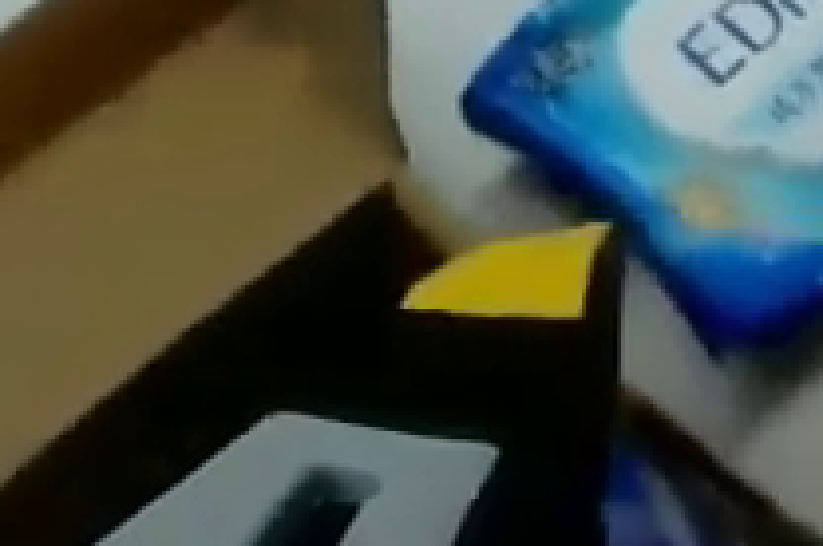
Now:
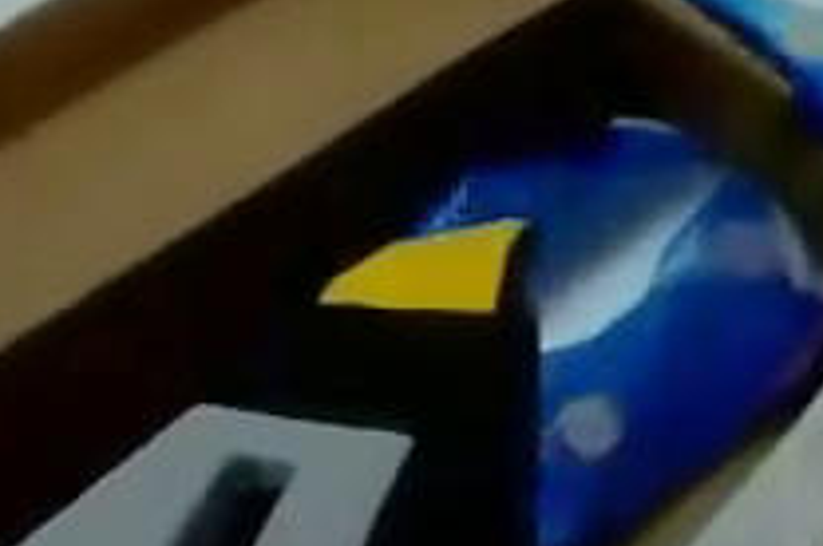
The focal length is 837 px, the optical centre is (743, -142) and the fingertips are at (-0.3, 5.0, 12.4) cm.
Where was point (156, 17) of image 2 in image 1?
out of view
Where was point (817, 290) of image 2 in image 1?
out of view
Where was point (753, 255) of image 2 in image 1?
[634, 539]
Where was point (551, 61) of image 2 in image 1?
[331, 297]
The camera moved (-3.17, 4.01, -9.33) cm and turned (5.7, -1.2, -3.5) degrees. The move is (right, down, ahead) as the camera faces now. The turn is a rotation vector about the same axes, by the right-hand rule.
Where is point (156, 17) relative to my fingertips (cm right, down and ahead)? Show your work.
Match in image 1: out of view, so can't triangulate
Estimated depth ≈ 26.0 cm
Right of the camera ≈ -22.6 cm
Down from the camera ≈ 6.1 cm
Offset = (right, down, depth) - fingertips = (-22.6, 6.1, 26.0) - (-0.3, 5.0, 12.4) = (-22.3, 1.1, 13.6) cm
Between the fingers? no
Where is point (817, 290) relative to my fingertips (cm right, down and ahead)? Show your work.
Match in image 1: out of view, so can't triangulate
Estimated depth ≈ 20.5 cm
Right of the camera ≈ 2.0 cm
Down from the camera ≈ 11.7 cm
Offset = (right, down, depth) - fingertips = (2.0, 11.7, 20.5) - (-0.3, 5.0, 12.4) = (2.3, 6.7, 8.1) cm
Between the fingers? no
